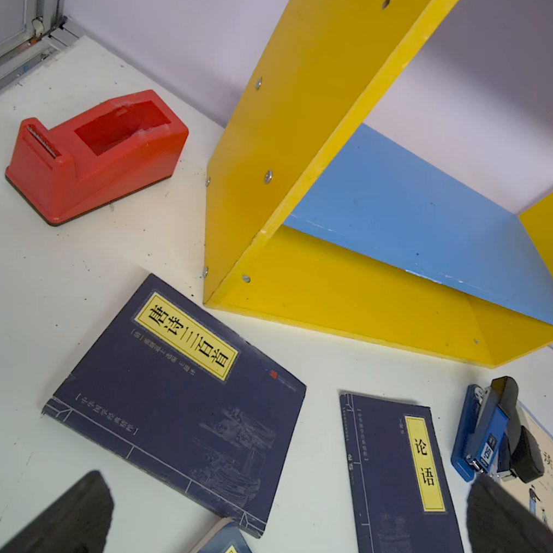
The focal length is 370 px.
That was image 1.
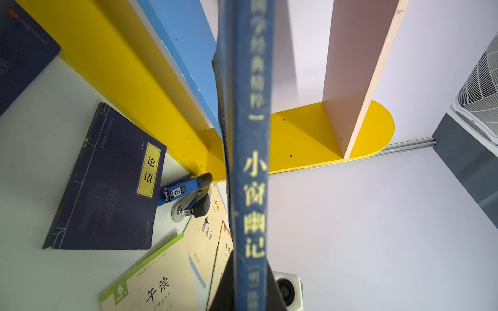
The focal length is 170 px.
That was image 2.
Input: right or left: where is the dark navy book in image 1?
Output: Left.
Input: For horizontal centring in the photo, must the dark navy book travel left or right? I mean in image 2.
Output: Right.
